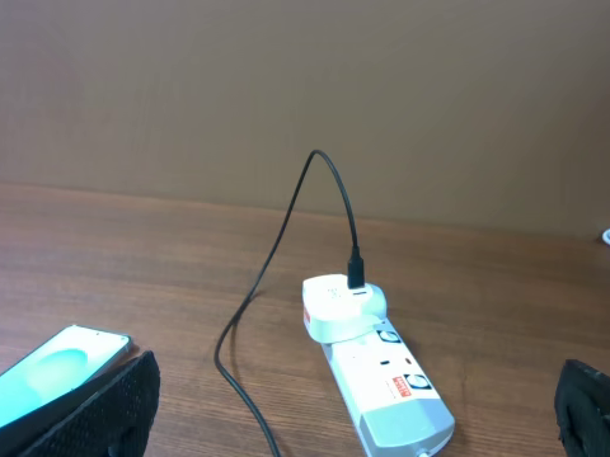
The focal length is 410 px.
With respect to the fingers, the phone at (80, 349) is located on the left.
The image puts the phone at (80, 349) at a depth of 0.344 meters.
